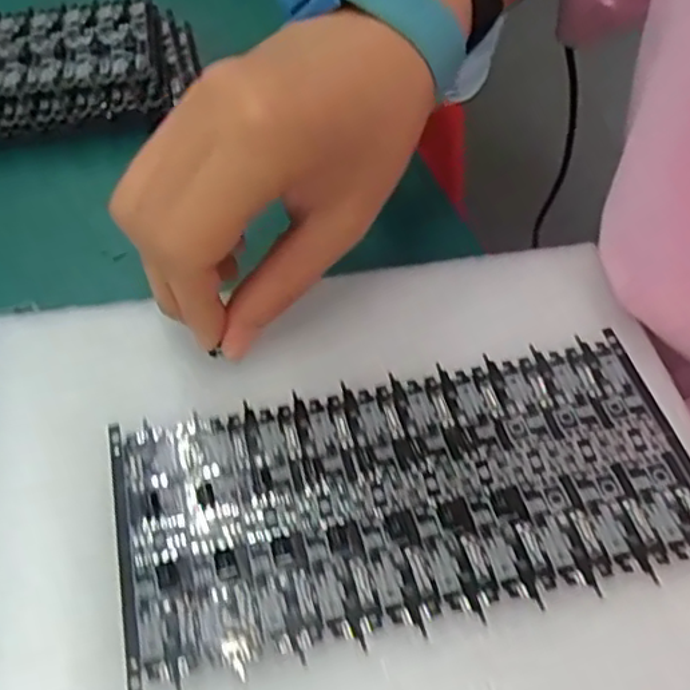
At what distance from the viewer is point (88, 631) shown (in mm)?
193

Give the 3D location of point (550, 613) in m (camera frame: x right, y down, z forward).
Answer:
(0.053, 0.070, 0.196)

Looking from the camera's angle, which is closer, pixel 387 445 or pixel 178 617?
pixel 178 617

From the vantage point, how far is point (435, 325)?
0.259m

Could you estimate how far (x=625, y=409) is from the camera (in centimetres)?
23.5

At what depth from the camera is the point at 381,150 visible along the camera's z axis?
0.231 m

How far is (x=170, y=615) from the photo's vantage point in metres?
0.192

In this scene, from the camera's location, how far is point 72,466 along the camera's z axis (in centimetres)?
22.2

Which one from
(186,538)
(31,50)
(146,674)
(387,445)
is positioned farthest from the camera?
(31,50)

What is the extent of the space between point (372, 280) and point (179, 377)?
0.078 metres

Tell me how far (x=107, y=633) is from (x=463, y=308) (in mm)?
154

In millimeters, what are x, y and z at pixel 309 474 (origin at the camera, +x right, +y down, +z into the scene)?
(-11, 38, 219)

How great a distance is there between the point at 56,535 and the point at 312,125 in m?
0.136

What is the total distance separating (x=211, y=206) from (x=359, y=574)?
0.350 feet

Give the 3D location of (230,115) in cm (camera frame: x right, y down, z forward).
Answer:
(-3.1, -6.1, 20.3)

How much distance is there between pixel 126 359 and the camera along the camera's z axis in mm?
248

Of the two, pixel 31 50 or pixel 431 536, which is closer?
pixel 431 536

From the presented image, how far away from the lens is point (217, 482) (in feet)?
0.710

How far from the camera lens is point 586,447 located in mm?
227

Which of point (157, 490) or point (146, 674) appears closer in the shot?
point (146, 674)

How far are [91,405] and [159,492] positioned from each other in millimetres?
41

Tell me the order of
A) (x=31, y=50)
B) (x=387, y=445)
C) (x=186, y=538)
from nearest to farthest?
(x=186, y=538) → (x=387, y=445) → (x=31, y=50)

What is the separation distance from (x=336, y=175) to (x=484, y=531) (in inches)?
4.28
